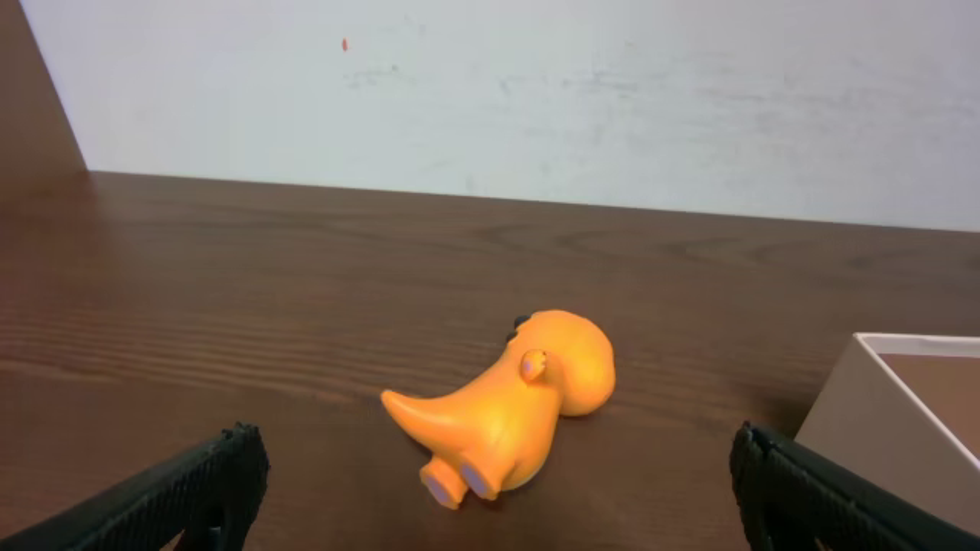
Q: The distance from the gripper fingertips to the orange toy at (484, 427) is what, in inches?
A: 5.8
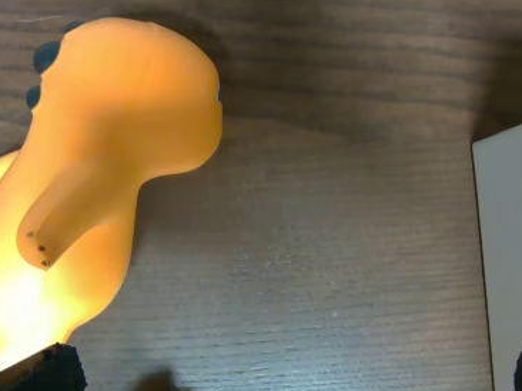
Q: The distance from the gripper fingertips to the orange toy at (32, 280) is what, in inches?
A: 4.2
